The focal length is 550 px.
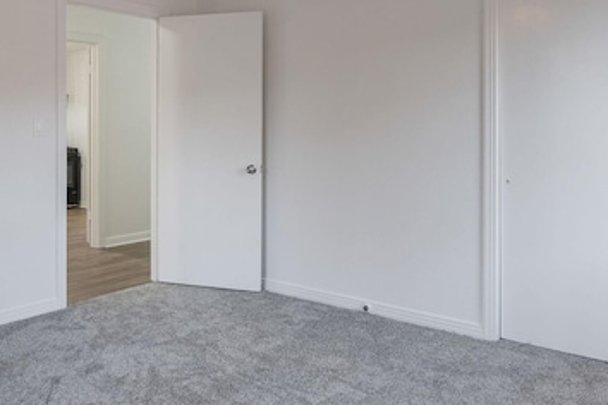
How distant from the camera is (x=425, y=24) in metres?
3.43

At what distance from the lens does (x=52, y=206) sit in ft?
11.9

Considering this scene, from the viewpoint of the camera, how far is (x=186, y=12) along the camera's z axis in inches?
174

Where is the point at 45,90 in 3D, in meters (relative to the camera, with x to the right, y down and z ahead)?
(-1.74, -0.75, 3.49)

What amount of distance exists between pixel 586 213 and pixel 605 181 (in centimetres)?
20

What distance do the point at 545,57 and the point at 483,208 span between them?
928 mm

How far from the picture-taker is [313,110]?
3978 mm

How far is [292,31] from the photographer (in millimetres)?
4001

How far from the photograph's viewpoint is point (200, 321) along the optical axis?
3.62 metres

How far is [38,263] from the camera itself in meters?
3.61

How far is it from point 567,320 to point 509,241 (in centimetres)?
50

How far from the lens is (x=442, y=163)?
3480 millimetres

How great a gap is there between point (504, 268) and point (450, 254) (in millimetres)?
305

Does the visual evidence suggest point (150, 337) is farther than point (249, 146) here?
No

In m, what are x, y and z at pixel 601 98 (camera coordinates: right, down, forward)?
(1.57, -0.56, 3.00)

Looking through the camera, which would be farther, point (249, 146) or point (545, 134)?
point (249, 146)

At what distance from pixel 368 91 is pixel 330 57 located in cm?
40

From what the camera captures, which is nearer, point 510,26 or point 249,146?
point 510,26

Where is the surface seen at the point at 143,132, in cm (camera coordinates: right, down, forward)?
(-177, -77, 585)

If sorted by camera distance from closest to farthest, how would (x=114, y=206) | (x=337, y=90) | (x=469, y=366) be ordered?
(x=469, y=366) → (x=337, y=90) → (x=114, y=206)

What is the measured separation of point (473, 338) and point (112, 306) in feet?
7.77

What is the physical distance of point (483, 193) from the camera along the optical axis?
132 inches

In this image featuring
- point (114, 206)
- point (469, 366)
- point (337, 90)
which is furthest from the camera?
point (114, 206)
